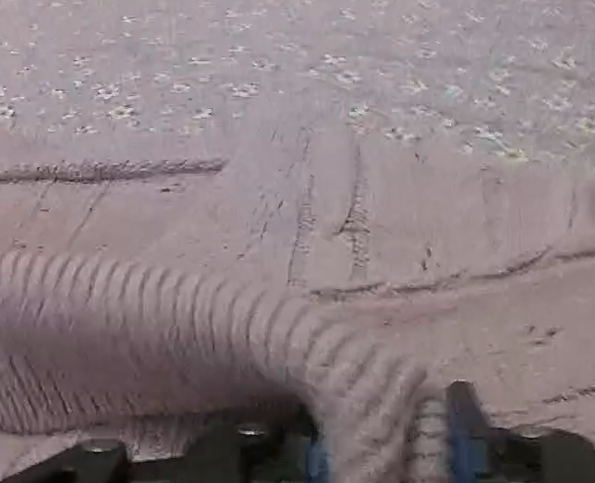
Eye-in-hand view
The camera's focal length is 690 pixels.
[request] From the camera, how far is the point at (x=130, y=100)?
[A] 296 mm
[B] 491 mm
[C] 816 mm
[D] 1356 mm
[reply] A
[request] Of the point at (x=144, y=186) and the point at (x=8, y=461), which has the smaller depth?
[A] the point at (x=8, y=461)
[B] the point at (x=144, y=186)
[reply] A
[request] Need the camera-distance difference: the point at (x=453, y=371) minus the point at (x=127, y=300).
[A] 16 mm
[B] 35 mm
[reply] B
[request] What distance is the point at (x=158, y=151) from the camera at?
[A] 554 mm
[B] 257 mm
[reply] B
